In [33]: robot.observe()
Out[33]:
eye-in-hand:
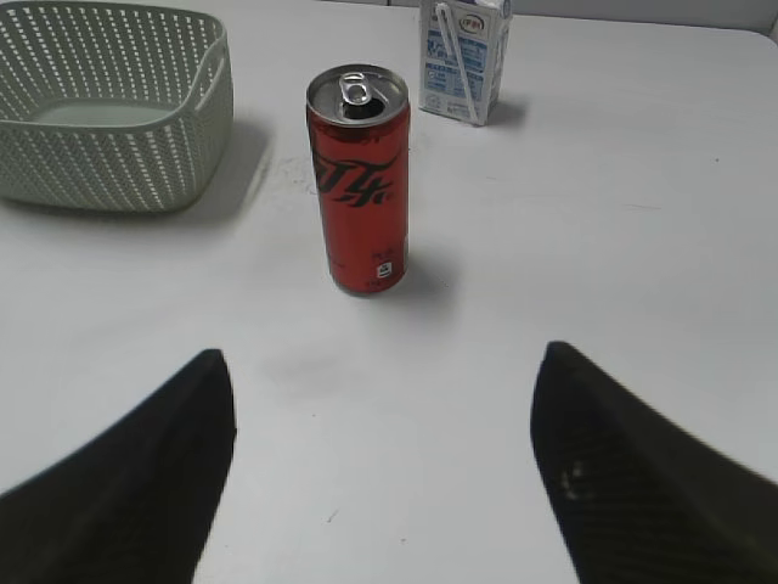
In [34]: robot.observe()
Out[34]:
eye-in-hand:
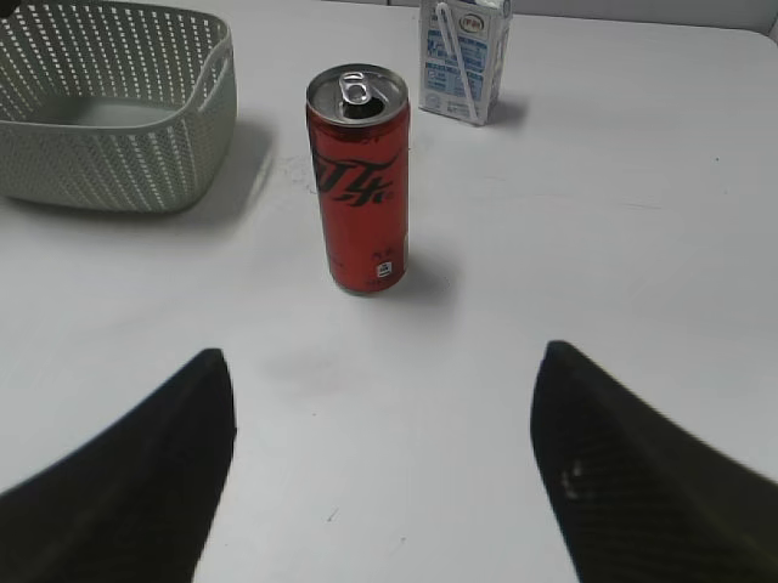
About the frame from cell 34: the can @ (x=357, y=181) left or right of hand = Left.
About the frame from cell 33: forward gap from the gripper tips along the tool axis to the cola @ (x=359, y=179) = 23 centimeters.
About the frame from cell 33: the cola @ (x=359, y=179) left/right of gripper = Left.
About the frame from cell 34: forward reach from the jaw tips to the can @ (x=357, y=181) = 23 centimeters.
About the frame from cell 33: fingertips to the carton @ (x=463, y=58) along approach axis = 43 centimeters.
